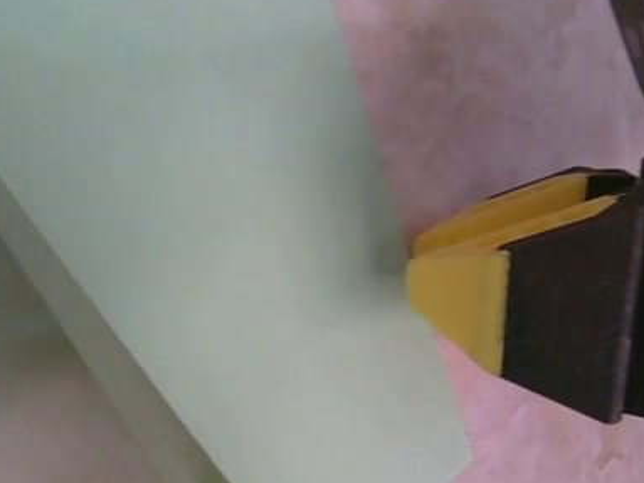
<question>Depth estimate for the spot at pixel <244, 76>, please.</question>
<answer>18.8 cm.</answer>
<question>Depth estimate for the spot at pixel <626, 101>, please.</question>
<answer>38.4 cm.</answer>
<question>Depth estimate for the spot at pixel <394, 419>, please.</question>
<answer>21.3 cm.</answer>
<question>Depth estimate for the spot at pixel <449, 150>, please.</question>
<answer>25.2 cm.</answer>
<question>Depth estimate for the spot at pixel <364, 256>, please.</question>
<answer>21.3 cm.</answer>
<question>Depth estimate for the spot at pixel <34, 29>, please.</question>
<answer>15.0 cm.</answer>
